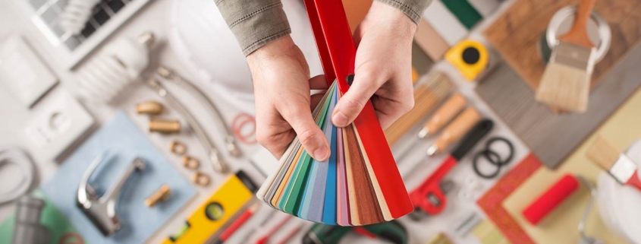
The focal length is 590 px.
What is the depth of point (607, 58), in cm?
91.2
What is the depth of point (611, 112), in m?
0.91
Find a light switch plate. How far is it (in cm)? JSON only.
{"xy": [56, 125], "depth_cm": 94.3}
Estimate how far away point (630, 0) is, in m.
0.92
